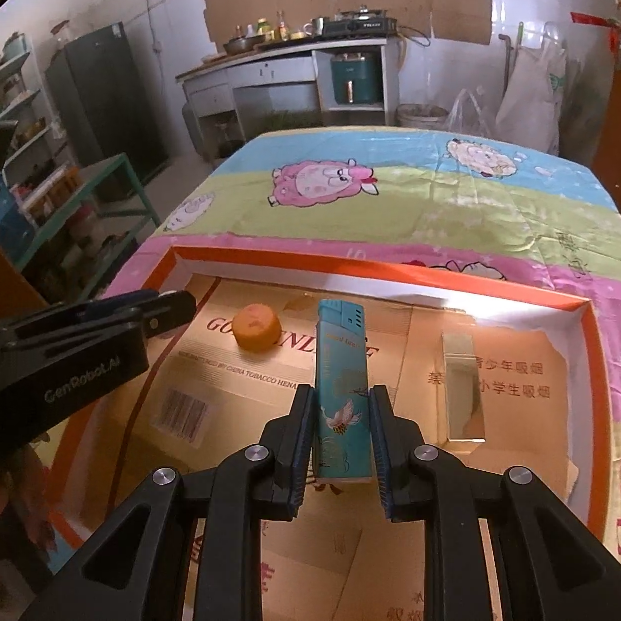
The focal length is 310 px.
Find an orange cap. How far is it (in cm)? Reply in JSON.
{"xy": [256, 328], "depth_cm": 17.8}
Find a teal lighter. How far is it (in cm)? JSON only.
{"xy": [340, 392], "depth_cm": 12.2}
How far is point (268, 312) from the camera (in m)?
0.185
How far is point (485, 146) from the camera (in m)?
0.341
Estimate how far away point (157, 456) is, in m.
0.140
